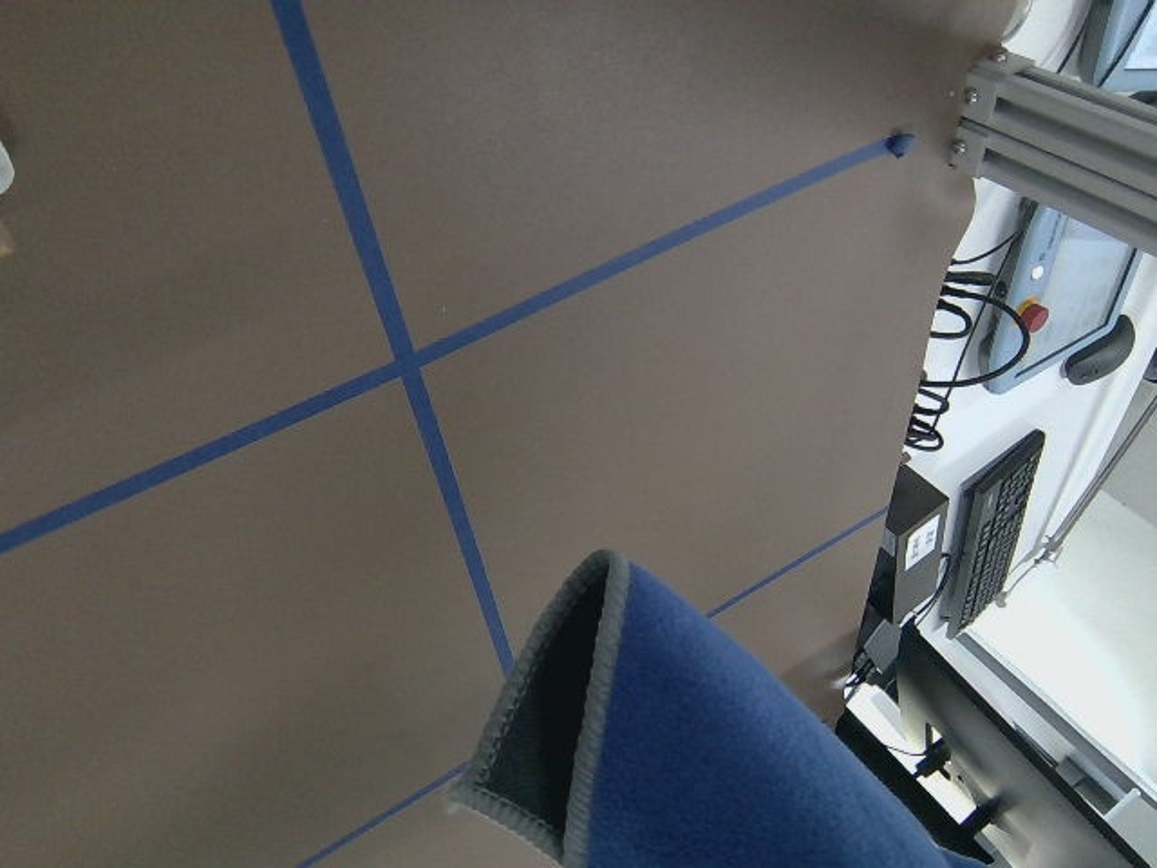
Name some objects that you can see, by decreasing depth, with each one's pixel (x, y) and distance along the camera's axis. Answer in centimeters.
- black keyboard: [995, 500], 117.5 cm
- black box: [908, 557], 102.0 cm

